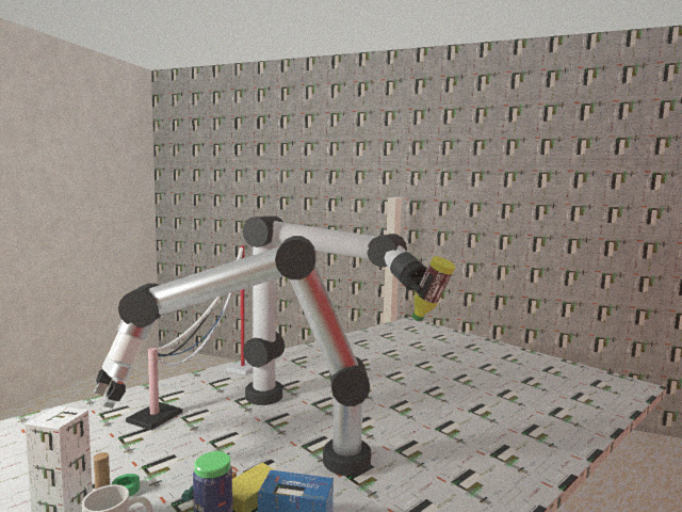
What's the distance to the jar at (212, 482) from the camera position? 78.4 cm
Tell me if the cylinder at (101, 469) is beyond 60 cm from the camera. yes
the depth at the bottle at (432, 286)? 107.2 cm
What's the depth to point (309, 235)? 124.8 cm
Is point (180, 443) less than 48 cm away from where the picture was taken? no
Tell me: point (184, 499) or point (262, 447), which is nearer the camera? point (184, 499)
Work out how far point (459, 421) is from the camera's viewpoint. 124.5 cm
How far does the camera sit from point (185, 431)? 115.9 cm
